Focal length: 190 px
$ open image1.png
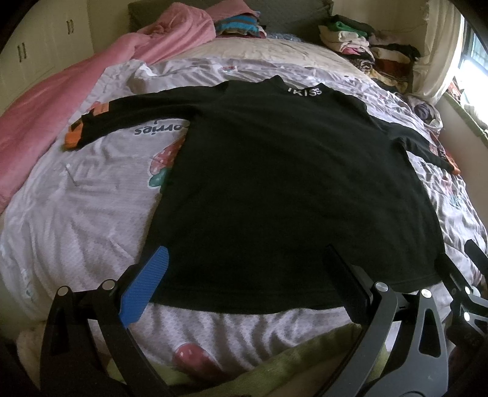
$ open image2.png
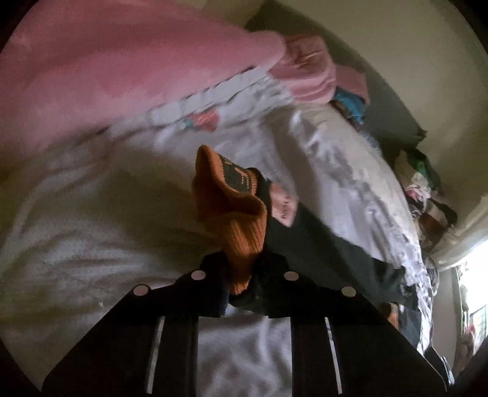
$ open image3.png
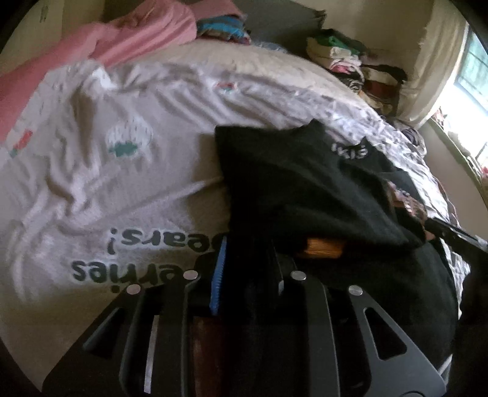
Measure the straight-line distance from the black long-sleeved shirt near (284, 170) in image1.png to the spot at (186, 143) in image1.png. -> Around 13.6 cm
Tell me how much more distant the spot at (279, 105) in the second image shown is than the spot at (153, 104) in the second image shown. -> Around 18.0 cm
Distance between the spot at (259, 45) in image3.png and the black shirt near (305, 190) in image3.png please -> Around 157.2 cm
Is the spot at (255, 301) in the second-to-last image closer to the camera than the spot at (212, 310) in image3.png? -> No
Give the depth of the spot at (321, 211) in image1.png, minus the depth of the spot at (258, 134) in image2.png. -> -13.0 cm
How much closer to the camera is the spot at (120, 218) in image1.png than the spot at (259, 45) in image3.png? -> 98.4 cm
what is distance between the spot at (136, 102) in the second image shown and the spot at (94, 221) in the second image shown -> Around 14.6 cm
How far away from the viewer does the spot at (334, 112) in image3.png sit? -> Around 40.3 cm
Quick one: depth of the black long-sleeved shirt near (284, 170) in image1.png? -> Around 23.0 cm
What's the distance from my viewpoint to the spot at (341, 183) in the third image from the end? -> Around 22.6 cm
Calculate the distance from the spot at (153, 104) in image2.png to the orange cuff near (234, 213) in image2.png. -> Around 19.9 cm
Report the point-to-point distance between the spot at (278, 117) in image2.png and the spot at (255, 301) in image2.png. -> Around 35.6 cm
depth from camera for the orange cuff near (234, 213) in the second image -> Around 9.9 cm
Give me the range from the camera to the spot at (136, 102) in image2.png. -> Around 17.8 cm
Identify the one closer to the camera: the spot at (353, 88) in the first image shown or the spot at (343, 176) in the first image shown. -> The spot at (343, 176) in the first image shown
